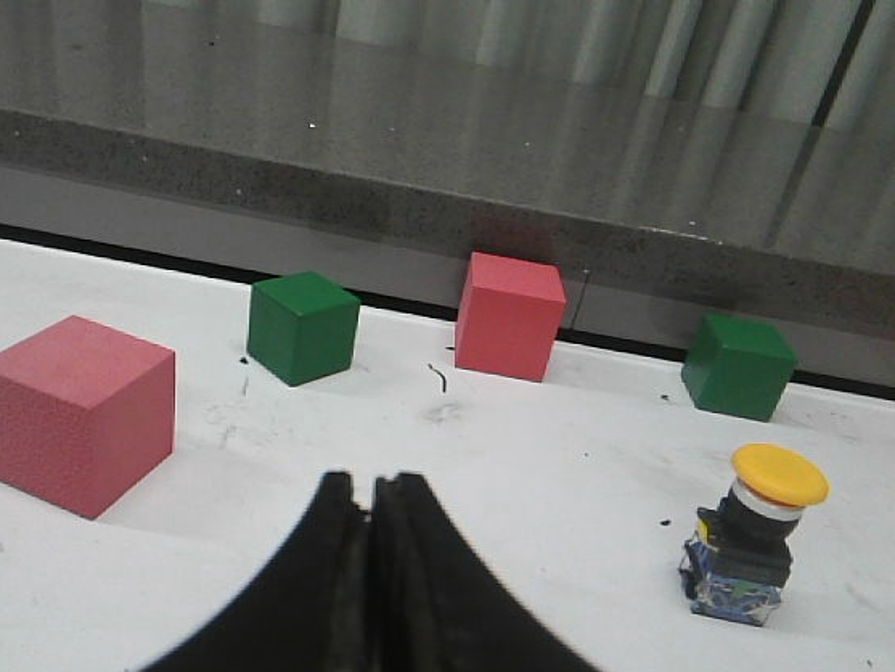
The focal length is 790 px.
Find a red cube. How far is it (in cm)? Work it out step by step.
Pixel: (76, 401)
Endpoints: (42, 498), (103, 327)
Apparent size = √((103 - 42)² + (498 - 327)²) = 182 px
True size ≈ 8.1 cm
Distance from the camera = focal length · true size / apparent size = 790 · 8.1 / 182 = 35.2 cm
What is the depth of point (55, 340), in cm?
35.7
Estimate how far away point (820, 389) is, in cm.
57.2
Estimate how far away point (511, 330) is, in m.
0.499
